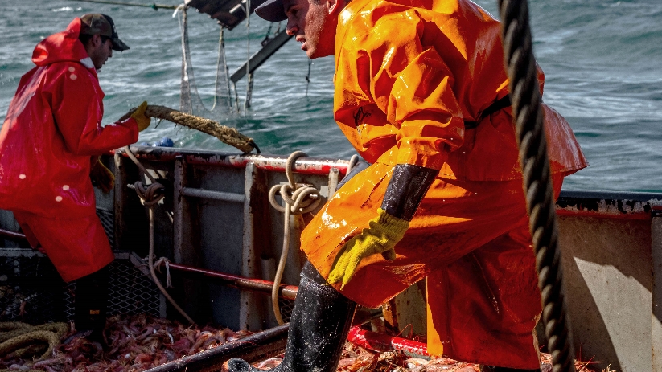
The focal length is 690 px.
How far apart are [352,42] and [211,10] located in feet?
28.5

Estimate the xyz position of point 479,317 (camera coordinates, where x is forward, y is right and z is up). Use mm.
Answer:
(2511, 534, -477)

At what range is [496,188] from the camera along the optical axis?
2.30 meters

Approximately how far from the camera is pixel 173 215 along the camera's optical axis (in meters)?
5.16

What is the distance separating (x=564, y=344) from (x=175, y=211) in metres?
4.01

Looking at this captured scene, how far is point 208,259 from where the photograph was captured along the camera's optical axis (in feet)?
16.9

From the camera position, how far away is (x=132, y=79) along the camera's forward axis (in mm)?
21698

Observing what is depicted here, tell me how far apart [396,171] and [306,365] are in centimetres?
80

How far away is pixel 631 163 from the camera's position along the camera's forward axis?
11241mm

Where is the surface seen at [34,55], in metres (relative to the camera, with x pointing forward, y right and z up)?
(4.43, -1.92, 0.84)

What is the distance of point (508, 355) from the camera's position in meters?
2.50

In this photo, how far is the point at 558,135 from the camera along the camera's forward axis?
2.46m

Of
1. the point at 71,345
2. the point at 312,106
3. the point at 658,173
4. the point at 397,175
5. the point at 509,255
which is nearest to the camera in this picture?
the point at 397,175

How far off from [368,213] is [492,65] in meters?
0.64

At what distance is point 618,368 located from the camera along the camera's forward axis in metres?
3.46

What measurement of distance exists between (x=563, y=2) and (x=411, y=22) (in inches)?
1086

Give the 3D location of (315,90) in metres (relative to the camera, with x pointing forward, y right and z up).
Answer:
(18.47, -0.41, 2.54)

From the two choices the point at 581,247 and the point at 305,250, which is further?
the point at 581,247

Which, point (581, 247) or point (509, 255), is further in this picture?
point (581, 247)

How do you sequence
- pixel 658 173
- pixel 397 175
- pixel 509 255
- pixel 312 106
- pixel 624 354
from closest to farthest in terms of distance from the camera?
pixel 397 175, pixel 509 255, pixel 624 354, pixel 658 173, pixel 312 106

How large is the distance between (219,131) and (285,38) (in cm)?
670

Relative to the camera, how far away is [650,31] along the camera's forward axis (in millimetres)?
20994

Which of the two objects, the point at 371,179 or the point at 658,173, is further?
the point at 658,173
